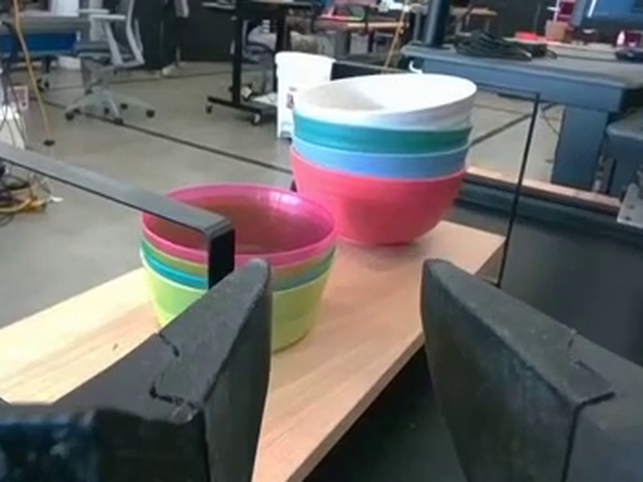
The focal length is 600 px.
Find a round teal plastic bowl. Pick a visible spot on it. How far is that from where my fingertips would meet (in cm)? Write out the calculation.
Where the fingertips would meet: at (349, 284), depth ≈ 11.0 cm
Round teal plastic bowl: at (336, 136), depth ≈ 43.8 cm
Forward = object depth - fingertip depth = 43.8 - 11.0 = 32.8 cm
Right of the fingertips ≈ 2.0 cm
Down from the fingertips ≈ -5.1 cm
Total distance = sqrt(forward^2 + right^2 + down^2) = sqrt(32.8^2 + 2.0^2 + (-5.1)^2) = 33.3 cm
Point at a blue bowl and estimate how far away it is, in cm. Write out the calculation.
Pixel: (389, 165)
Opposite edges: (300, 156), (463, 163)
Size in pixels = sqrt((463 - 300)^2 + (163 - 156)^2) = 163 px
Actual size ≈ 12.7 cm
Depth = focal length * actual size / size in pixels = 600 * 12.7 / 163 = 46.7 cm
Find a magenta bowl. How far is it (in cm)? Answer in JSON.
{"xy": [283, 222], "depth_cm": 39.6}
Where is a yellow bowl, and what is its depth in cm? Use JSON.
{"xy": [295, 303], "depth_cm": 33.5}
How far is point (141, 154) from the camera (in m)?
3.381
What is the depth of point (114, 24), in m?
3.916
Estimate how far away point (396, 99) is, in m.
0.510
